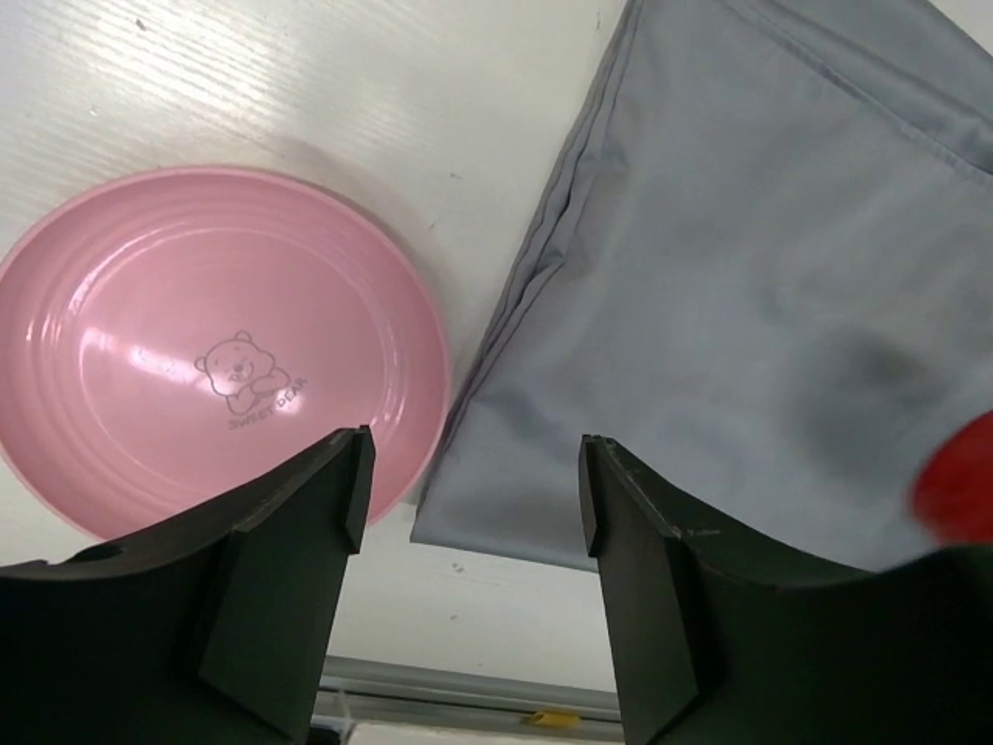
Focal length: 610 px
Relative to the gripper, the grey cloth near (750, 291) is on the right.
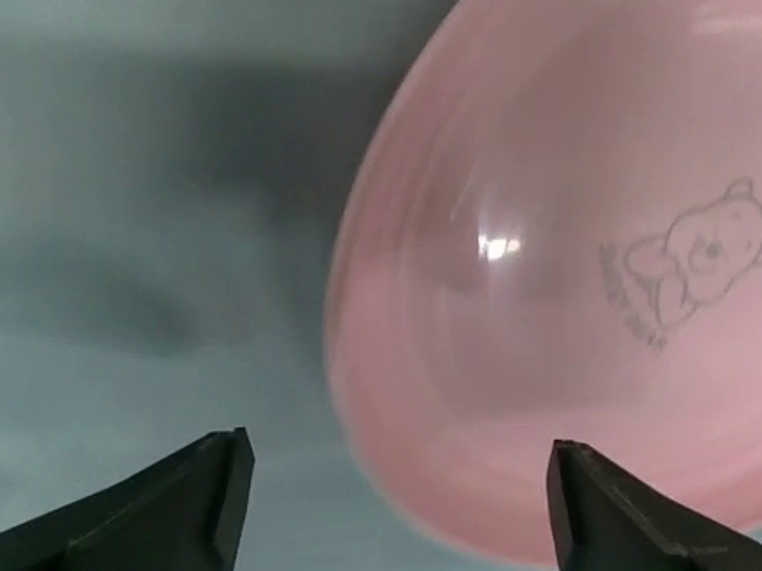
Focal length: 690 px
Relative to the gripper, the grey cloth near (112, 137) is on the left.
